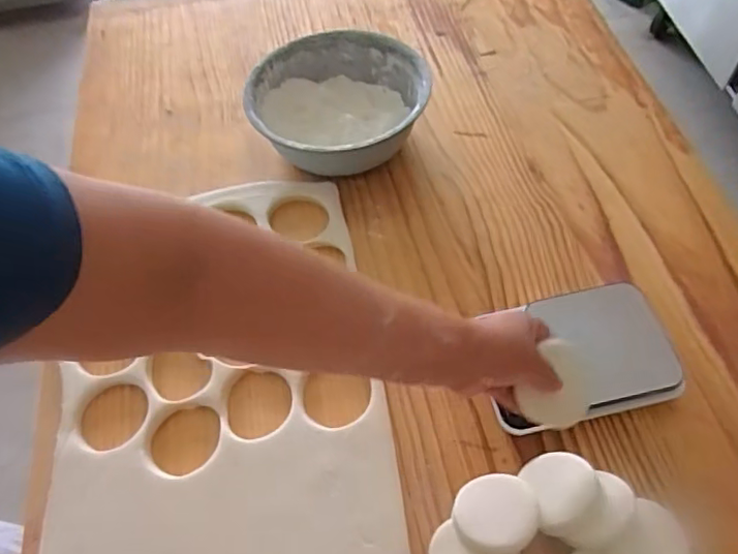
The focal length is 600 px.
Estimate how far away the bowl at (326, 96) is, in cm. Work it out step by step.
Endpoints: (243, 97), (430, 97)
True size: about 23.6 cm
Apparent size = 430 - 243 = 187 px
Depth = focal length * true size / apparent size = 600 * 23.6 / 187 = 75.7 cm
